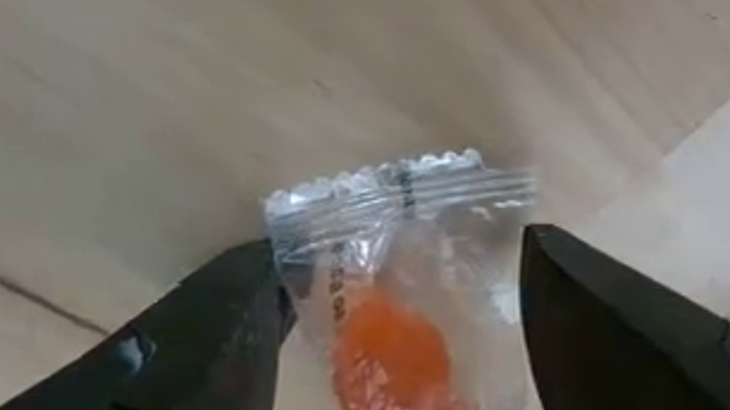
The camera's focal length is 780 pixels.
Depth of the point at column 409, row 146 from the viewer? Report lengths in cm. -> Approx. 10.1 cm.
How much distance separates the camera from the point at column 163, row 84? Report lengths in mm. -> Approx. 90 mm.
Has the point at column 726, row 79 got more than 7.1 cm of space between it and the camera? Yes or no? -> Yes.
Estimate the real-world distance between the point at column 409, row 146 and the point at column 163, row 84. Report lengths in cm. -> Approx. 3.2 cm.
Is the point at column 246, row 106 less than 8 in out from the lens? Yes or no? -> Yes.
